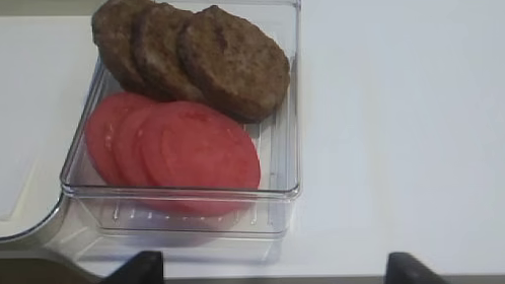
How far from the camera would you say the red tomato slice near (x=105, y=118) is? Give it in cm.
Roughly 30.5 cm.

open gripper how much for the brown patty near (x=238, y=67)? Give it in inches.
About 3.3 in.

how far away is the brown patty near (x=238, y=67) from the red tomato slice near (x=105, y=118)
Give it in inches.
The distance is about 3.9 in.

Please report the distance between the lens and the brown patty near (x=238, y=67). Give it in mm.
About 351 mm.

